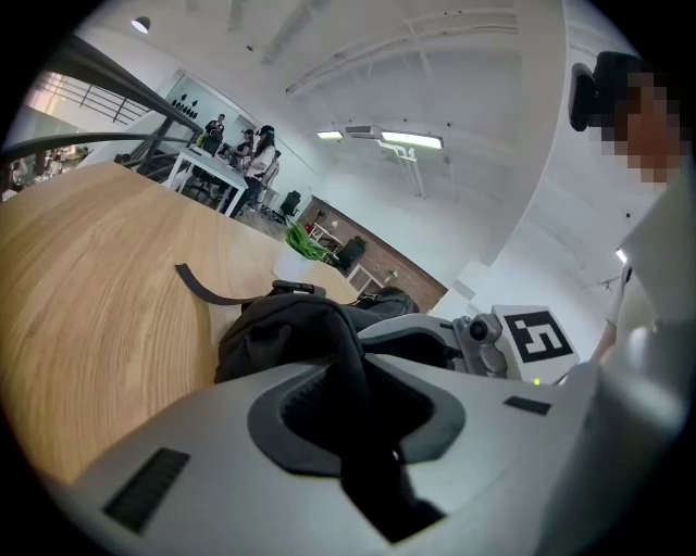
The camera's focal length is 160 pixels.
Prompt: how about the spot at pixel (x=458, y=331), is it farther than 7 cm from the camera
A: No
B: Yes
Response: B

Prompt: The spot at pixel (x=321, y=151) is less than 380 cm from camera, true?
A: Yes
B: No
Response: B

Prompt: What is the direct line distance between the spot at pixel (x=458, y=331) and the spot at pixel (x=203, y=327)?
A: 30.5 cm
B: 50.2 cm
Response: A

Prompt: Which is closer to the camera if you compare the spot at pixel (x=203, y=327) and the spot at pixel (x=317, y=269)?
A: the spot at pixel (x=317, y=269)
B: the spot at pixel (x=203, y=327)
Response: B

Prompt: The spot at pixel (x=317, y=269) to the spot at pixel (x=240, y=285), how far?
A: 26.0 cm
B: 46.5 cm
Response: B

